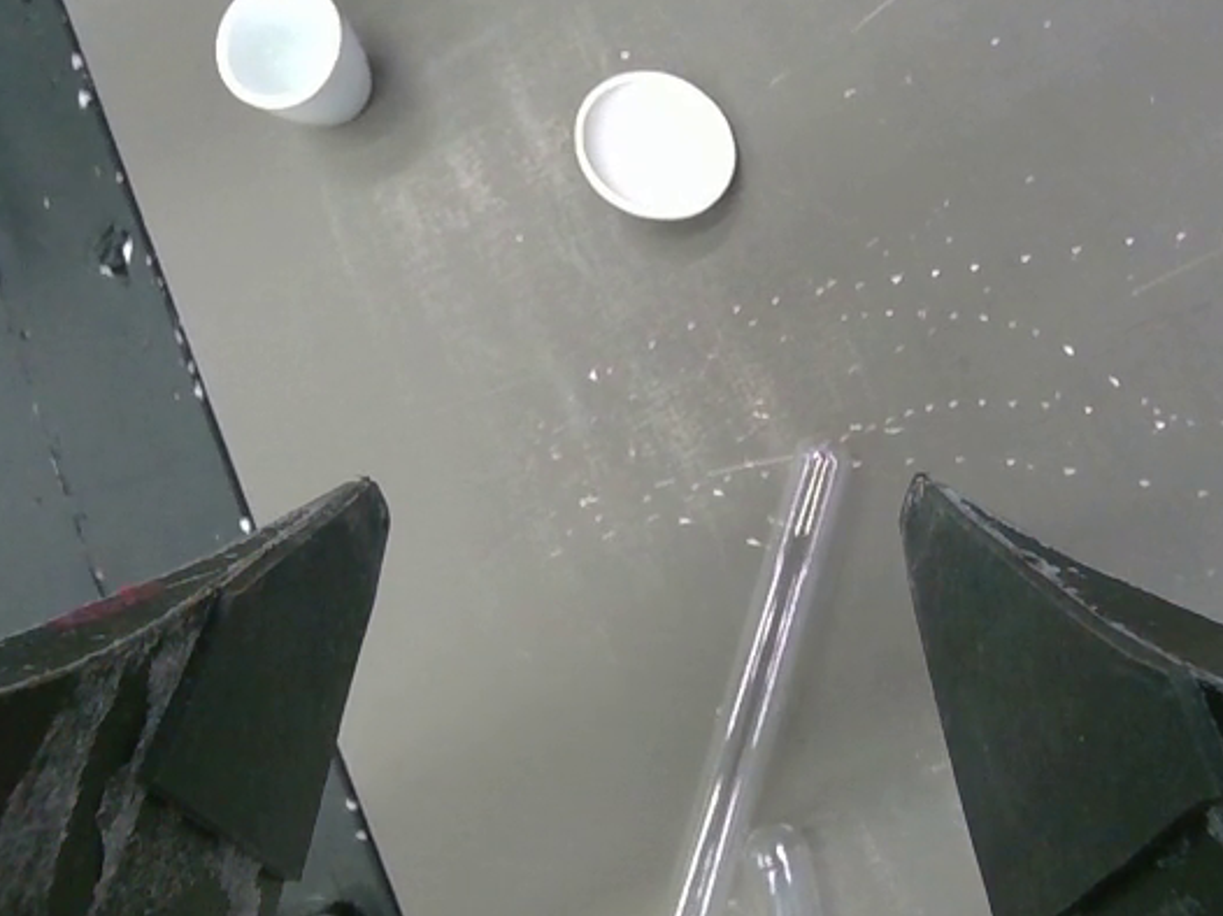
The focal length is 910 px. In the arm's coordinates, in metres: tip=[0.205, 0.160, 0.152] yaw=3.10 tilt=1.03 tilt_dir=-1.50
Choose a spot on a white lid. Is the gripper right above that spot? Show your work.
White lid: at (656, 149)
Going straight down, the gripper lands at: (730, 516)
Offset right in the picture ≈ -0.022 m
Offset up in the picture ≈ 0.118 m
Picture right, in the arm's axes = (cos(yaw), sin(yaw)) = (cos(3.10), sin(3.10)) = (-0.999, 0.042)
Picture up, in the arm's axes = (-sin(yaw), cos(yaw)) = (-0.042, -0.999)
Move = offset right × picture right + offset up × picture up = -0.022 × (-0.999, 0.042) + 0.118 × (-0.042, -0.999) = (0.017, -0.119) m
Target = tip + move = (0.205, 0.160) + (0.017, -0.119) = (0.222, 0.041) m
Length of the move = √(0.017² + (-0.119)²) = 0.120 m
Lined up (within 0.02 m)? 0.120 ≥ 0.02, so no
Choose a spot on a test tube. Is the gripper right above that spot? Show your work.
Test tube: at (791, 580)
Going straight down, the gripper lands at: (730, 516)
Offset right in the picture ≈ 0.019 m
Offset up in the picture ≈ -0.019 m
Picture right, in the arm's axes = (cos(yaw), sin(yaw)) = (cos(3.10), sin(3.10)) = (-0.999, 0.042)
Picture up, in the arm's axes = (-sin(yaw), cos(yaw)) = (-0.042, -0.999)
Move = offset right × picture right + offset up × picture up = 0.019 × (-0.999, 0.042) + (-0.019) × (-0.042, -0.999) = (-0.018, 0.020) m
Target = tip + move = (0.205, 0.160) + (-0.018, 0.020) = (0.187, 0.180) m
Length of the move = √((-0.018)² + 0.020²) = 0.027 m
Lined up (within 0.02 m)? 0.027 ≥ 0.02, so no
